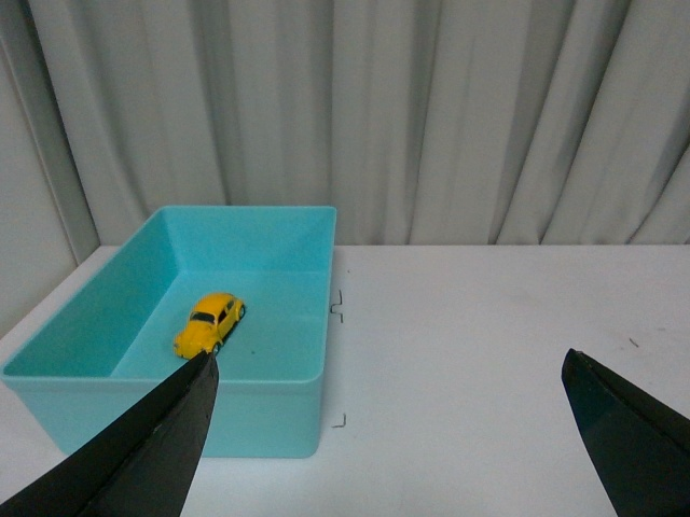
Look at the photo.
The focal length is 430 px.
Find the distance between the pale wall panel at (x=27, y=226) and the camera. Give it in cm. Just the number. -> 56.1
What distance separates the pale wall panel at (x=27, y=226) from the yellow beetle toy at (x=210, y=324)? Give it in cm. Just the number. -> 31.9
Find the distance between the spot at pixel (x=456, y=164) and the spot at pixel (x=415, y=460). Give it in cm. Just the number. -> 38.8
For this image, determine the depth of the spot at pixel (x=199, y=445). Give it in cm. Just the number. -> 9.2
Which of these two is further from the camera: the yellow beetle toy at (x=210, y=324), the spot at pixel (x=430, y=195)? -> spot at pixel (x=430, y=195)
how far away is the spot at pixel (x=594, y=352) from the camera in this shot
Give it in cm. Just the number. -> 48.5
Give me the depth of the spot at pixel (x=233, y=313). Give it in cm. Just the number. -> 49.6
